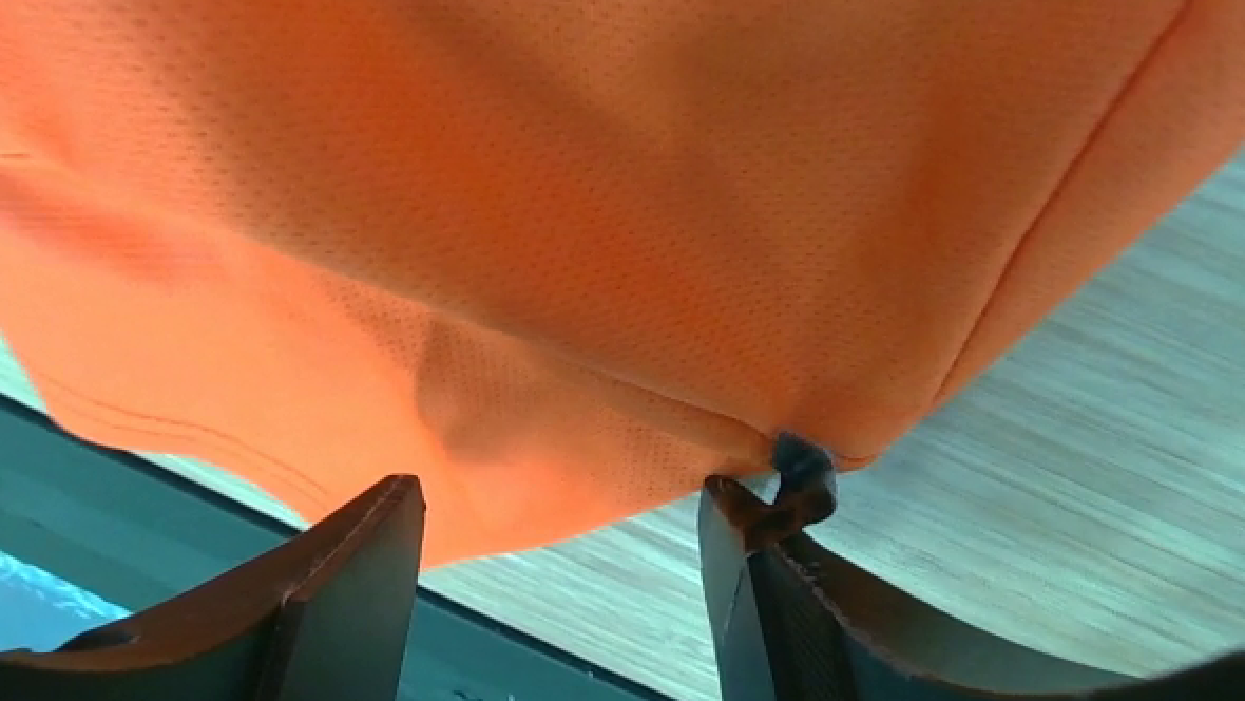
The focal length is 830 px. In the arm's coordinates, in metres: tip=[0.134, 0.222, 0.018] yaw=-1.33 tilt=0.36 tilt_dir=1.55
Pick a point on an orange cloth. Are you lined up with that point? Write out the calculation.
Orange cloth: at (530, 199)
Where the gripper would land: (568, 476)
Offset right in the picture ≈ -0.003 m
Offset up in the picture ≈ 0.060 m
Picture right, in the arm's axes = (cos(yaw), sin(yaw)) = (cos(-1.33), sin(-1.33)) = (0.238, -0.971)
Picture up, in the arm's axes = (-sin(yaw), cos(yaw)) = (0.971, 0.238)
Move = offset right × picture right + offset up × picture up = -0.003 × (0.238, -0.971) + 0.060 × (0.971, 0.238) = (0.058, 0.017) m
New position = tip + move = (0.134, 0.222) + (0.058, 0.017) = (0.192, 0.239) m
Length of the move = √(0.058² + 0.017²) = 0.060 m
Lined up (within 0.02 m)? 0.060 ≥ 0.02, so no
